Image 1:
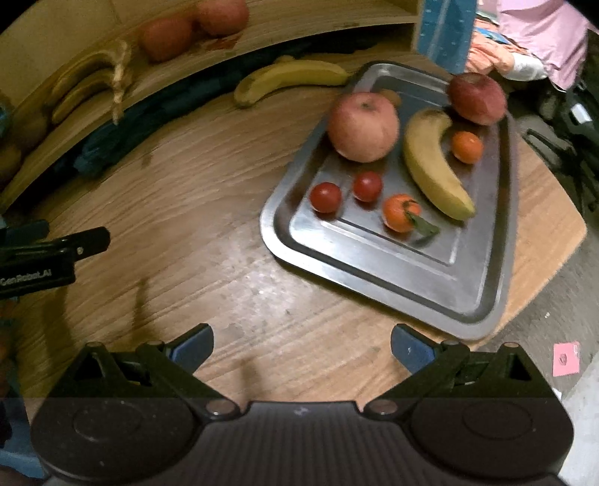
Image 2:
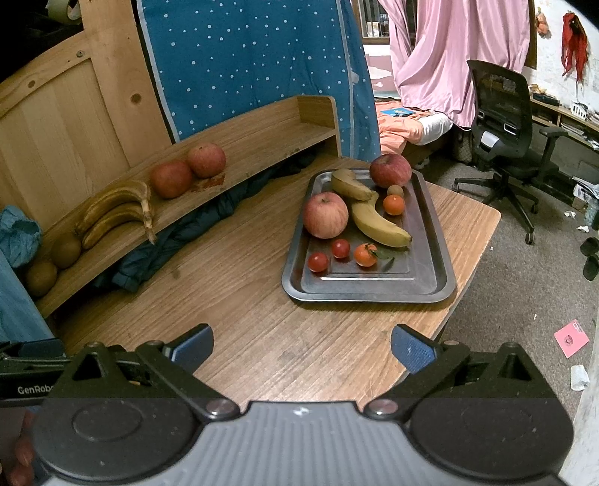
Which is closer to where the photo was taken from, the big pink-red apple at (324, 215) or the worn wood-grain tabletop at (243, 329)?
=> the worn wood-grain tabletop
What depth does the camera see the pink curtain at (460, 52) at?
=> about 1374 millimeters
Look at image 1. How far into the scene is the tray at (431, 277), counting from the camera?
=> about 196 millimeters
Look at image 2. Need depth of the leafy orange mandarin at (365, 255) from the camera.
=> about 324 millimeters
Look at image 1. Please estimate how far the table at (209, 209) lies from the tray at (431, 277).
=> about 193 millimeters
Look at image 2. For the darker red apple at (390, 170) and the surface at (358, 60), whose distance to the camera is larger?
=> the surface at (358, 60)
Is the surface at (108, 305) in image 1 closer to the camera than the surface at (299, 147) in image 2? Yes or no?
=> yes
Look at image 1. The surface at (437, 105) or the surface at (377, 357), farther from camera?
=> the surface at (437, 105)
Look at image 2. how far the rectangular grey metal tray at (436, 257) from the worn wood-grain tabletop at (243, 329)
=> about 248 millimeters
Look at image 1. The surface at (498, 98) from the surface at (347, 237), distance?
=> about 232 millimeters
